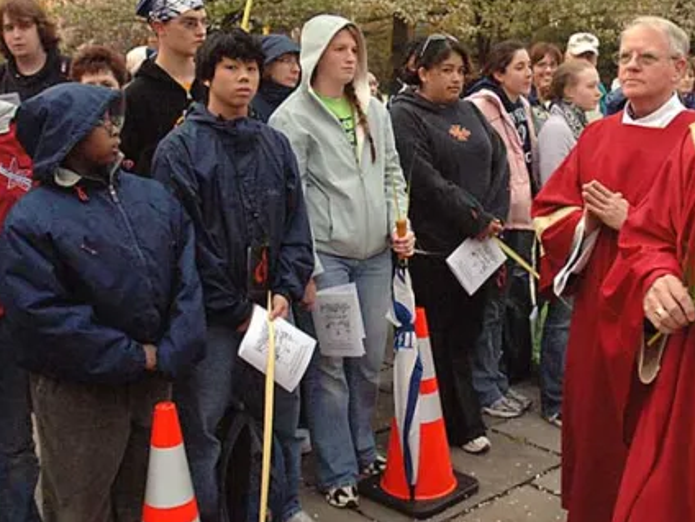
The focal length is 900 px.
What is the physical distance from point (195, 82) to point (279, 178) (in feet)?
2.61

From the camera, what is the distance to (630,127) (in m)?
3.59

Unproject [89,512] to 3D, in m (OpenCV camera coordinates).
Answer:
(-0.85, 0.83, 3.06)

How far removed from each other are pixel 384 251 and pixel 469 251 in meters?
0.58

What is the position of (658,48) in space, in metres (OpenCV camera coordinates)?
(1.20, -0.82, 3.40)

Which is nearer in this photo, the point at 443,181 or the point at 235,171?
the point at 235,171

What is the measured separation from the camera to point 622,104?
18.1 ft

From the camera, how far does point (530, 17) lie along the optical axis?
60.4ft

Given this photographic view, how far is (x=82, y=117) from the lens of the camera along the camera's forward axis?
2.95m

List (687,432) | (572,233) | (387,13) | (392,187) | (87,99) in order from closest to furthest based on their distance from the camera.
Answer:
1. (687,432)
2. (87,99)
3. (572,233)
4. (392,187)
5. (387,13)

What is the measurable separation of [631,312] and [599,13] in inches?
710

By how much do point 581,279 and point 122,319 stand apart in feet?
5.94

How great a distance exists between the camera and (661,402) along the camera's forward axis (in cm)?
255

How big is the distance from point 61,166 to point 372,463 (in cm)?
223

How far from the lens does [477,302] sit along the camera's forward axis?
15.9 ft

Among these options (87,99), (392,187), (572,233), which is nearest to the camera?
(87,99)

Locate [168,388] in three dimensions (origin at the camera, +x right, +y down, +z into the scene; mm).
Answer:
(-625, 444, 3213)

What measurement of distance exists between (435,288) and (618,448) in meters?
1.51

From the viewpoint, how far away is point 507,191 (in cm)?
496

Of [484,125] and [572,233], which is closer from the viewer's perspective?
[572,233]

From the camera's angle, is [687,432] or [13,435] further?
[13,435]

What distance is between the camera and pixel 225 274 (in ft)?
11.2

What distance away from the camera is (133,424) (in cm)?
318
